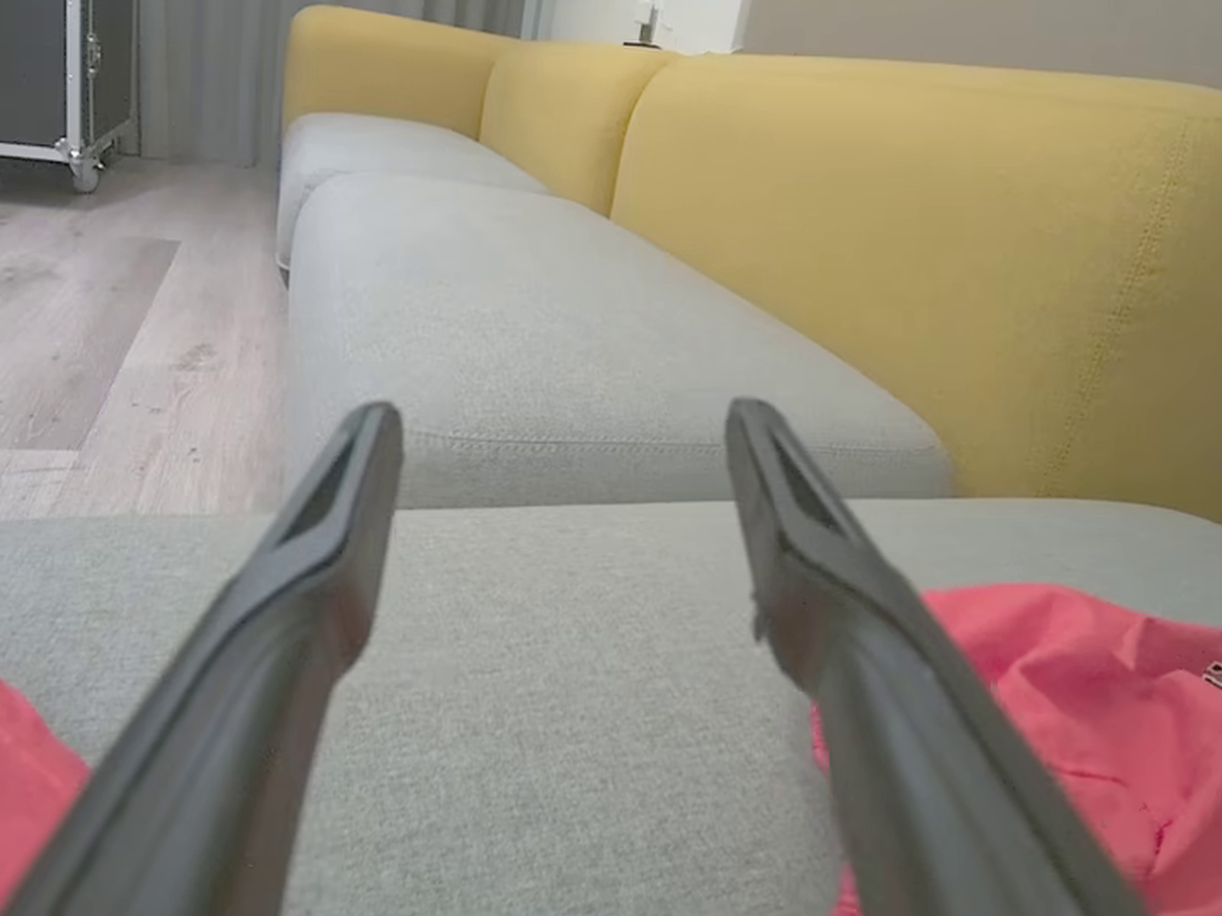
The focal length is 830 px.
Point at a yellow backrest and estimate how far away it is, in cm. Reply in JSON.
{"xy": [1052, 242], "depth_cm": 73.4}
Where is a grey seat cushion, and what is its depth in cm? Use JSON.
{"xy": [561, 356], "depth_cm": 70.4}
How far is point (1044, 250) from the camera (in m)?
0.742
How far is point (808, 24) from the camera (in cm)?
164.2
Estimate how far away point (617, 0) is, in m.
2.542
